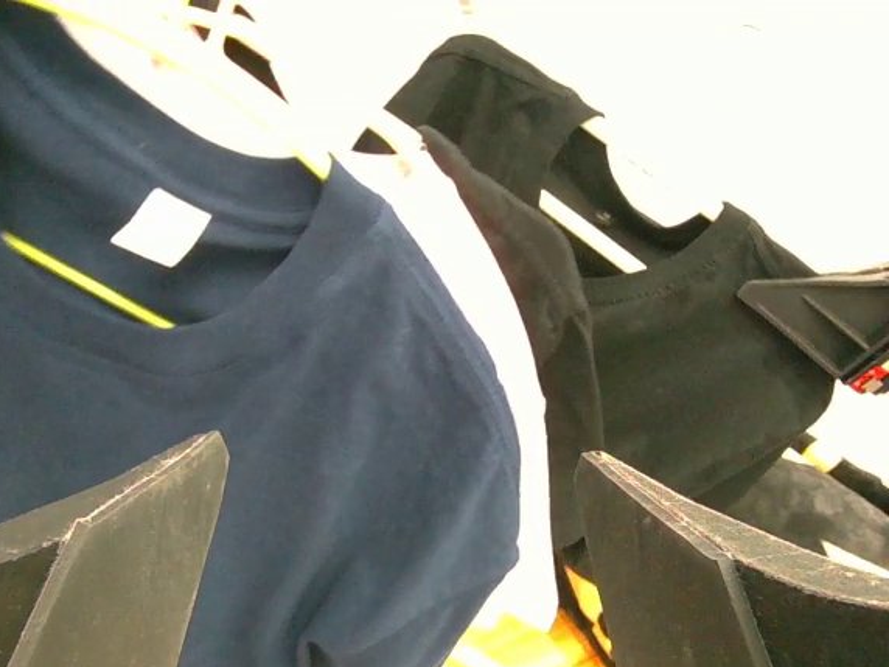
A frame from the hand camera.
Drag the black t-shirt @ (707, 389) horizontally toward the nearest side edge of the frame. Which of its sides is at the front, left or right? right
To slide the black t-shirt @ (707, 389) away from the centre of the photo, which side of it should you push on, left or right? left
